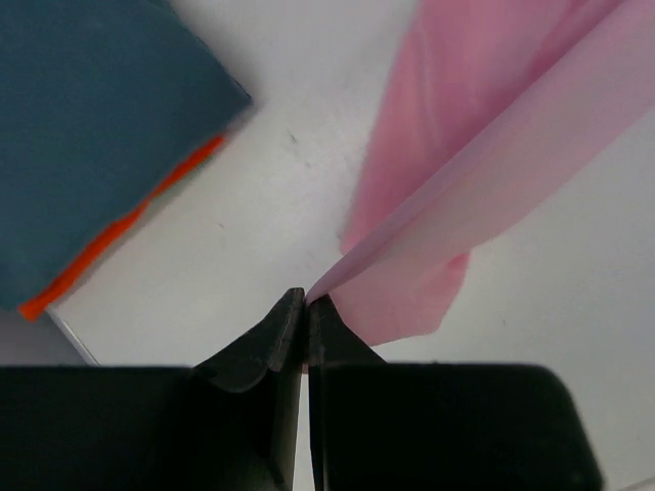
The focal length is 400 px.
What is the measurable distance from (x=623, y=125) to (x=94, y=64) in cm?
36.6

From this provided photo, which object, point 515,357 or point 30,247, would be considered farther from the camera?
point 515,357

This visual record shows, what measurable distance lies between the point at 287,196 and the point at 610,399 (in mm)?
322

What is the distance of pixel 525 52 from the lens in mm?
276

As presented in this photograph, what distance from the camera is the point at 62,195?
11.02 inches

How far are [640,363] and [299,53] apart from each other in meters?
0.369

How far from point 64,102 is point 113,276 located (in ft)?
0.544

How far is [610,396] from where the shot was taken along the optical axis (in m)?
0.334

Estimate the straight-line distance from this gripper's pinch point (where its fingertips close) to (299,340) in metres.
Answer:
0.054

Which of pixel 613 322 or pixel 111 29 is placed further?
pixel 613 322

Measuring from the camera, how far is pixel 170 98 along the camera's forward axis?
0.260 m

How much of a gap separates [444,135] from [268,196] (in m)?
0.146

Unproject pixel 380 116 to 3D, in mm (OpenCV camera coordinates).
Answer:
(44, -104, 305)

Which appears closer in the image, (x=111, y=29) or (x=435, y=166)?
(x=111, y=29)

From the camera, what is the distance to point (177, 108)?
0.263 meters

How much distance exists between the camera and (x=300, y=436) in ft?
0.179

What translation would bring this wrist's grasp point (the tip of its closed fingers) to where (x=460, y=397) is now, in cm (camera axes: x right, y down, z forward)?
(1.7, -0.5, -11.7)

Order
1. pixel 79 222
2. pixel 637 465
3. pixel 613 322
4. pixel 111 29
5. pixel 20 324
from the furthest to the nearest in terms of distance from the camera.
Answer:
pixel 20 324, pixel 637 465, pixel 613 322, pixel 79 222, pixel 111 29

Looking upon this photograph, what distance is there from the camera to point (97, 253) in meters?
0.331

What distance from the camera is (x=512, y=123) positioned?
28.8 cm

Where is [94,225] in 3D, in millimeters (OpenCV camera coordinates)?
(-169, -19, 293)

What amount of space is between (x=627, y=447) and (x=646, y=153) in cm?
24.8

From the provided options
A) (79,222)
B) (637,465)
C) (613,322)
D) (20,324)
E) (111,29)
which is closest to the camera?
(111,29)

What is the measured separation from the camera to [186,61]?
0.835ft

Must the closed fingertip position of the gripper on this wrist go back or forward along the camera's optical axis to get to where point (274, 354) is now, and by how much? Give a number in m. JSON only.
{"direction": "back", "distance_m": 0.063}

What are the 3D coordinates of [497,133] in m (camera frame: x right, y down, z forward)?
(0.128, -0.087, 0.291)

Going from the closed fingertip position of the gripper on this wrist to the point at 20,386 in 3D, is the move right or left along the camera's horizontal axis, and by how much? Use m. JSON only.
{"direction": "left", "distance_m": 0.020}
